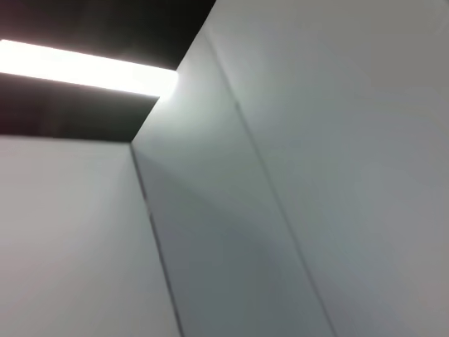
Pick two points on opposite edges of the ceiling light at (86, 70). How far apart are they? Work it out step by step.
Physical size ≈ 8.2 cm
Edge pixels: (84, 85), (89, 54)
Size in pixels = √((89 − 84)² + (85 − 54)²) = 31 px
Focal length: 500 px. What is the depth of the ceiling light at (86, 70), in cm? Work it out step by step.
Depth = focal length × physical size / size in pixels = 500 × 8.2 / 31 = 132.3 cm
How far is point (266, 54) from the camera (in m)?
0.878
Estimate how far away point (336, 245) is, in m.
0.724
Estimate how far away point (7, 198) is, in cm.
100.2
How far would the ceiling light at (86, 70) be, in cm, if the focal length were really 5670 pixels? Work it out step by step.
Depth = focal length × physical size / size in pixels = 5670 × 8.2 / 31 = 1499.8 cm
